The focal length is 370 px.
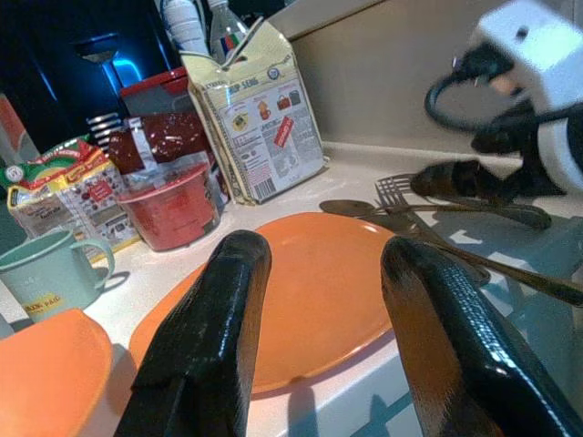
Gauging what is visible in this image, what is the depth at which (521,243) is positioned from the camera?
0.918 feet

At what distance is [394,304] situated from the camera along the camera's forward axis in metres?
0.094

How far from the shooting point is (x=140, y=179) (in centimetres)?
54.1

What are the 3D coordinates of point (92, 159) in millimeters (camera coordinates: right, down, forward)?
(-293, -85, 526)

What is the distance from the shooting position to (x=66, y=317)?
0.263 metres

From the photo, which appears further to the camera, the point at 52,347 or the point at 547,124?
the point at 52,347

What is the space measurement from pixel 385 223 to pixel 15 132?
2.113 feet

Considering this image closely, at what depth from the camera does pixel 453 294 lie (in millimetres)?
68

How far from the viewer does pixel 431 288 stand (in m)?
0.071

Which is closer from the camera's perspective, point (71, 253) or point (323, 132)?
point (71, 253)

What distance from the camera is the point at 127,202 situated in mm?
451

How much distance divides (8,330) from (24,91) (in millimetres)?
404

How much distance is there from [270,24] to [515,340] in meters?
0.547

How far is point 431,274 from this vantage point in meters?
0.074

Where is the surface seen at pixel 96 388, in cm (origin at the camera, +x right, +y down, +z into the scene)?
(-10.4, 8.8, 19.0)

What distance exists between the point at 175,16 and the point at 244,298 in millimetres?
728

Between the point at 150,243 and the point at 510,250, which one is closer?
the point at 510,250

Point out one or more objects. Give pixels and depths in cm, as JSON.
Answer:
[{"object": "plate", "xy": [309, 290], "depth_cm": 29.3}]
